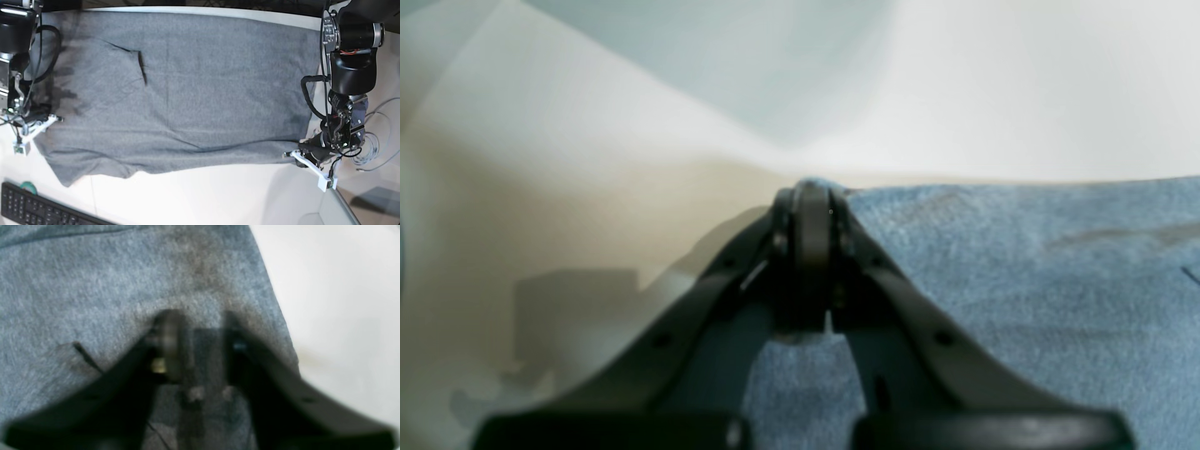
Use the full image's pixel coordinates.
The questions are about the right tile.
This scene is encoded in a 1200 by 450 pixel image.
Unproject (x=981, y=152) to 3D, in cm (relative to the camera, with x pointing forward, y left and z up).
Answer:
(16.9, -8.7, 3.8)

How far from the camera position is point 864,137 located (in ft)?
0.540

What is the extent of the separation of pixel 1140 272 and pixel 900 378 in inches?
6.09

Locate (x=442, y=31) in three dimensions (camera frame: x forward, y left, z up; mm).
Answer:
(152, 168, 91)

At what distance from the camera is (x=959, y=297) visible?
0.143m

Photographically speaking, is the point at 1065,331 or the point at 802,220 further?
the point at 1065,331

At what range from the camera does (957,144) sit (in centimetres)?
16.8

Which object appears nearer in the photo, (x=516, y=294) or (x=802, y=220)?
(x=802, y=220)

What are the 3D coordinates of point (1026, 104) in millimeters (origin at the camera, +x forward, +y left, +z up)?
(172, -112, 64)

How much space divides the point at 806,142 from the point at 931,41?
0.270 ft

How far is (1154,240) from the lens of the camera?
15.6 centimetres

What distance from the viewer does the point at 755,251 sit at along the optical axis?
8.9 centimetres

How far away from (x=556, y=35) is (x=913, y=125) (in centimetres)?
17.4

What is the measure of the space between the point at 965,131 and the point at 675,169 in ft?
0.467

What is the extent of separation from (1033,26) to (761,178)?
6.39 inches

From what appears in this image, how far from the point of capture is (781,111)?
6.37 inches

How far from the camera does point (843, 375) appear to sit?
0.441ft

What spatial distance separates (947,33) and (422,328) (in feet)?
0.911

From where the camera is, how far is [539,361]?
14.7cm

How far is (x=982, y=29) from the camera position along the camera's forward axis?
0.566 feet
